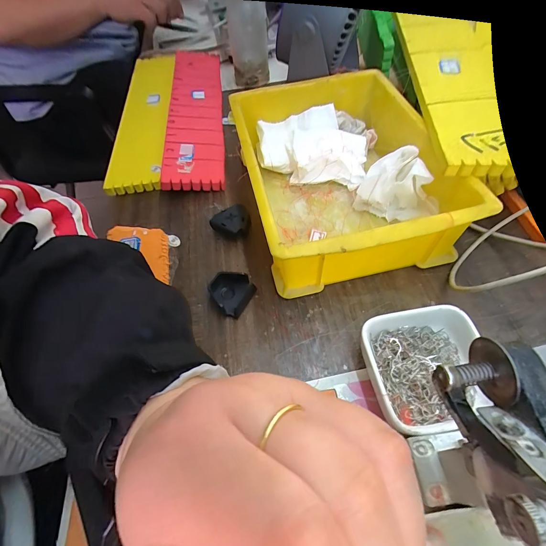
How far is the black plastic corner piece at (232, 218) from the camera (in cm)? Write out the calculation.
Endpoints: (209, 220), (250, 220)
Actual span: about 4.4 cm
Span in pixels = 250 - 209 = 41 px
Focal length: about 310 px
Distance = focal length * actual span / span in pixels = 310 * 4.4 / 41 = 33.3 cm
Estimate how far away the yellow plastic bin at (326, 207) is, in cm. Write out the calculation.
Endpoints: (269, 250), (499, 199)
Actual span: about 24.4 cm
Span in pixels = sqrt((499 - 269)^2 + (250 - 199)^2) = 236 px
Distance = focal length * actual span / span in pixels = 310 * 24.4 / 236 = 32.1 cm
